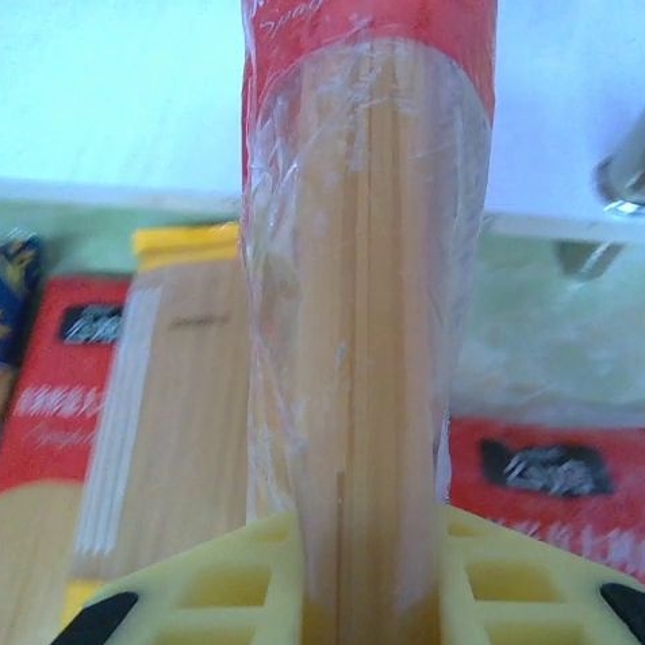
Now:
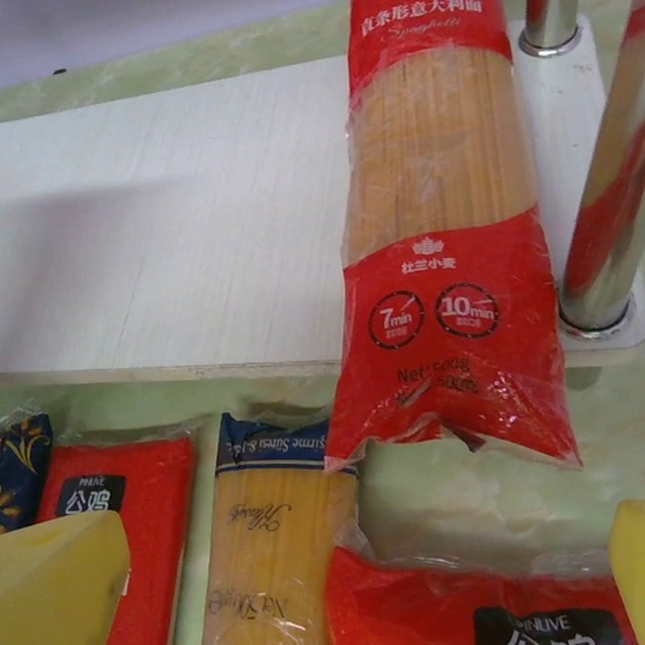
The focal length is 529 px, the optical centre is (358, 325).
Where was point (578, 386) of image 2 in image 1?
[586, 274]
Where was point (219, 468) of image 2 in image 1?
hidden
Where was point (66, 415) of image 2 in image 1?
[57, 249]
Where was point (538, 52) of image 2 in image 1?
out of view
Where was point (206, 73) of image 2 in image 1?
out of view
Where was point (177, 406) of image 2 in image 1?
hidden
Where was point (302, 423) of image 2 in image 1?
hidden
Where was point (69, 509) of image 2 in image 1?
[71, 331]
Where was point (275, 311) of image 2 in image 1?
hidden
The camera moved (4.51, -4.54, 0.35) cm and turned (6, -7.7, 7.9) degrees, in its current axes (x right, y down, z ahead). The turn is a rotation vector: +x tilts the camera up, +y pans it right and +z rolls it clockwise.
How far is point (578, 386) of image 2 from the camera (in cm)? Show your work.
Same point in image 1: (586, 274)
Lens distortion: small
Without the rotation = (586, 274) rotated by (-6, 7.7, -7.9) degrees = (667, 290)
Disparity in y = 290 - 386 = -96 px
Pixels from centre = 290 - 325 = -35 px
Depth = (focal length × move down - pixels from centre × move ahead) / disparity = (529 × (-4.54) - (-35) × 0.35) / (-96) = (-2401.66 - (-12.25)) / (-96) = -2389.41 / (-96) = 24.9 cm
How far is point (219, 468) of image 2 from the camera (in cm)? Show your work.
Same point in image 1: hidden, so can't triangulate
Depth by eye ≈ 25.5 cm
